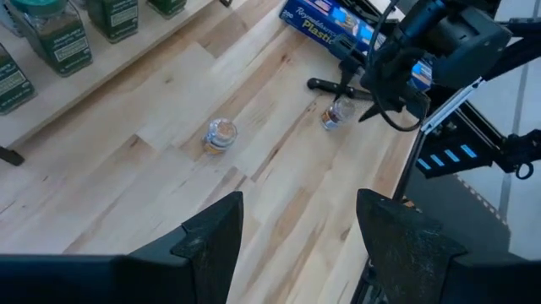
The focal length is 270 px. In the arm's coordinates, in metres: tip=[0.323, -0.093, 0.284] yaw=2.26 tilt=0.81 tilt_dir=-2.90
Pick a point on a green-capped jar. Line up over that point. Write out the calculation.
Green-capped jar: pixel (47, 19)
Spot straight below the gripper: (187, 240)
Gap right in the picture ~ -0.162 m
Gap up in the picture ~ 0.178 m
Picture right, in the arm's axes = (cos(yaw), sin(yaw)) = (cos(2.26), sin(2.26)) = (-0.636, 0.772)
Picture up, in the arm's axes = (-sin(yaw), cos(yaw)) = (-0.772, -0.636)
Move = gap right * picture right + gap up * picture up = -0.162 * (-0.636, 0.772) + 0.178 * (-0.772, -0.636) = (-0.034, -0.238) m
New position = tip + move = (0.323, -0.093) + (-0.034, -0.238) = (0.289, -0.331) m
Length of the move = sqrt((-0.034)**2 + (-0.238)**2) = 0.240 m
Lined up already (within 0.02 m)? 0.240 >= 0.02, so no
